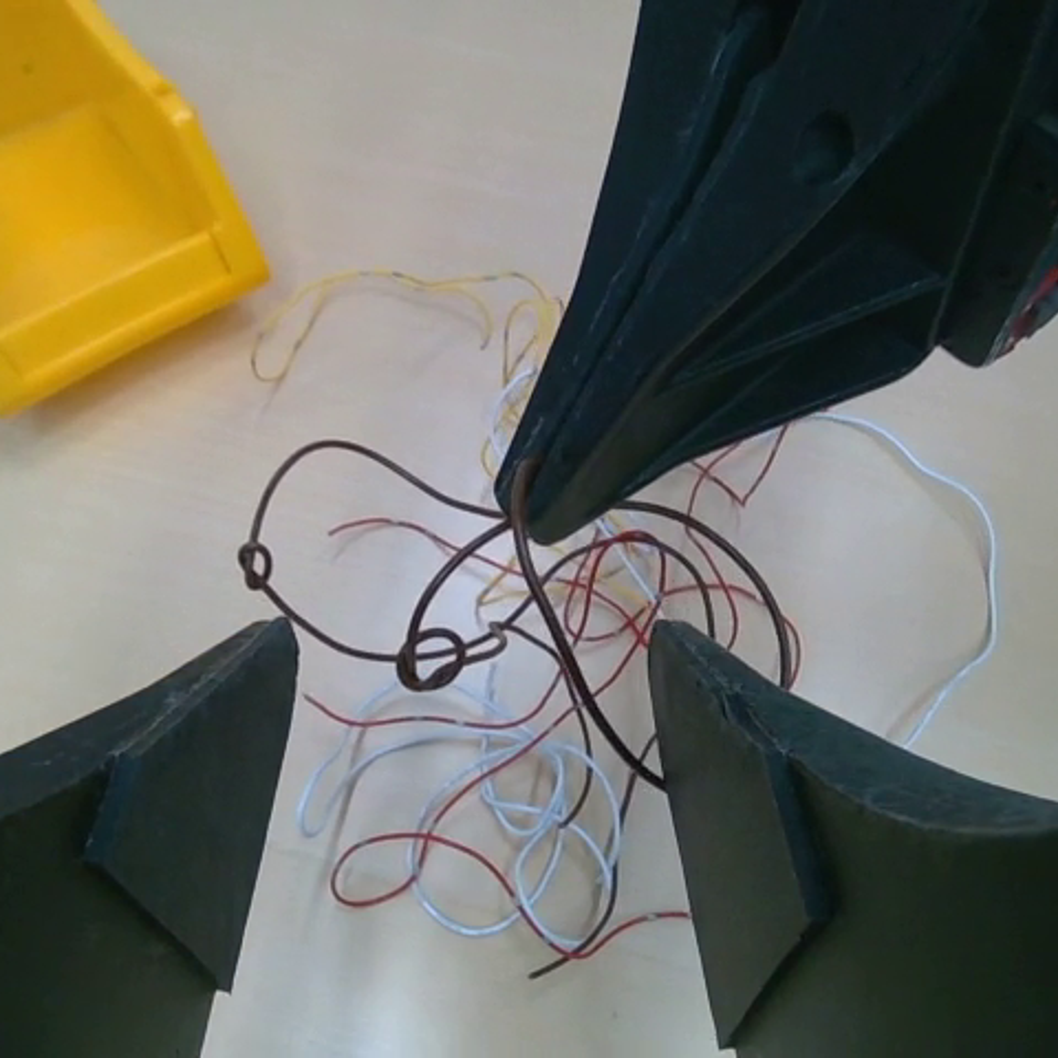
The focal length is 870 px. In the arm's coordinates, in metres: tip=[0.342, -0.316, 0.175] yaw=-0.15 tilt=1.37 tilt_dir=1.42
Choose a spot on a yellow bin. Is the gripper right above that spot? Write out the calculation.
Yellow bin: at (25, 175)
Spot straight below the gripper: (481, 805)
Offset right in the image ≈ -0.214 m
Offset up in the image ≈ 0.279 m
Image right, in the arm's axes = (cos(yaw), sin(yaw)) = (cos(-0.15), sin(-0.15)) = (0.989, -0.149)
Image up, in the arm's axes = (-sin(yaw), cos(yaw)) = (0.149, 0.989)
Move = offset right * image right + offset up * image up = -0.214 * (0.989, -0.149) + 0.279 * (0.149, 0.989) = (-0.170, 0.308) m
New position = tip + move = (0.342, -0.316) + (-0.170, 0.308) = (0.172, -0.008) m
Distance to move = sqrt((-0.170)^2 + 0.308^2) = 0.352 m
Lined up (within 0.02 m)? 0.352 >= 0.02, so no
